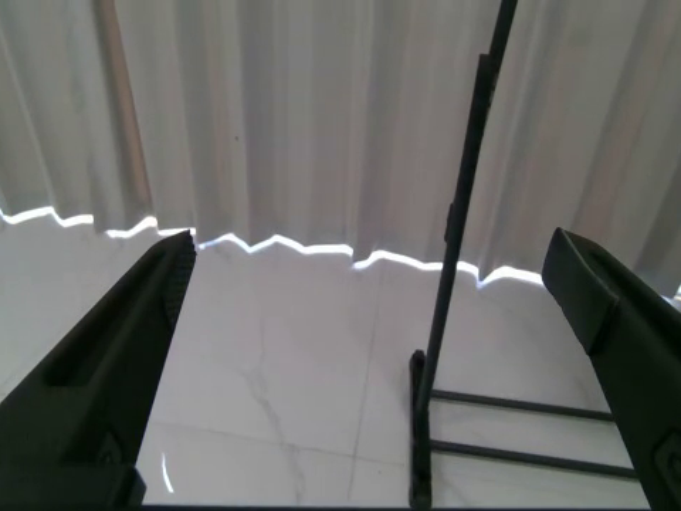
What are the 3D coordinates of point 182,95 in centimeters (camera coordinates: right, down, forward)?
(-46.8, -47.4, 135.4)

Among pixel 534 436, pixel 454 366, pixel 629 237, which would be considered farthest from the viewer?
pixel 629 237

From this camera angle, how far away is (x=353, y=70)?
1290 millimetres

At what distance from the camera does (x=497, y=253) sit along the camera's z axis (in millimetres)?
1522

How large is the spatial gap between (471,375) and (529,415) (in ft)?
0.507

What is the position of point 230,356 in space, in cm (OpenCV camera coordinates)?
(-26.6, 24.8, 111.3)

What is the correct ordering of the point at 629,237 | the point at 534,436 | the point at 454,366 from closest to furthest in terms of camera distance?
the point at 534,436
the point at 454,366
the point at 629,237

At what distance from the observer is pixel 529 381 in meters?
1.115

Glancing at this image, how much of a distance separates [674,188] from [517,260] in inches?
19.14

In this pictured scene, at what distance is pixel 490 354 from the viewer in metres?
1.188

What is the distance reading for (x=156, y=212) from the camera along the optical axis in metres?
1.578

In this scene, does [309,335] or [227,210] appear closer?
[309,335]

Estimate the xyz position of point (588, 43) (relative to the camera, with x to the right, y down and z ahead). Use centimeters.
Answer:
(63.9, -54.7, 118.1)

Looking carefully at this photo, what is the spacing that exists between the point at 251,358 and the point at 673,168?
127.8cm

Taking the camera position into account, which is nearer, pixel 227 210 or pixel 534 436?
pixel 534 436

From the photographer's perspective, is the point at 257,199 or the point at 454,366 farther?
the point at 257,199

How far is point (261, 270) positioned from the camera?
4.698ft

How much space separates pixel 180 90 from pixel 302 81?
0.369m

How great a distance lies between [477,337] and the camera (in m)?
1.239

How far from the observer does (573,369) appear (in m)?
1.159

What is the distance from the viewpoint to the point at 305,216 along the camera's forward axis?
1527 mm

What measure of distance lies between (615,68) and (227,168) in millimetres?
1140

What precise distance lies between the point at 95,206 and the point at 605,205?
5.436 ft
